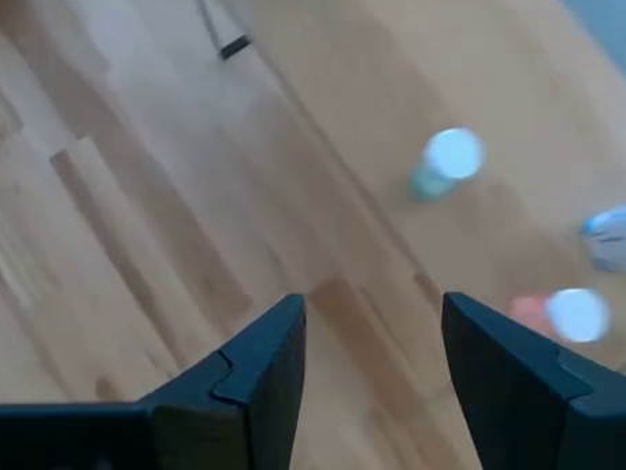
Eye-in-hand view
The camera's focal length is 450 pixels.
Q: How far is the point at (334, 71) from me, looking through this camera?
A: 29.1 centimetres.
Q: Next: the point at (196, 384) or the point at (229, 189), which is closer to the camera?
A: The point at (196, 384).
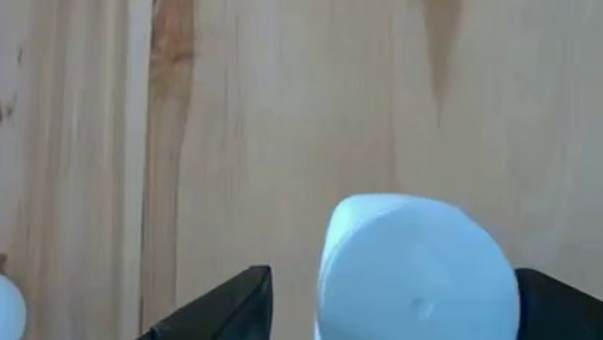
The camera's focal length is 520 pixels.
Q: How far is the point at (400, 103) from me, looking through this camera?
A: 19.7 centimetres.
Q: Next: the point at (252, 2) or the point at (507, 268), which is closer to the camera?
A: The point at (507, 268).
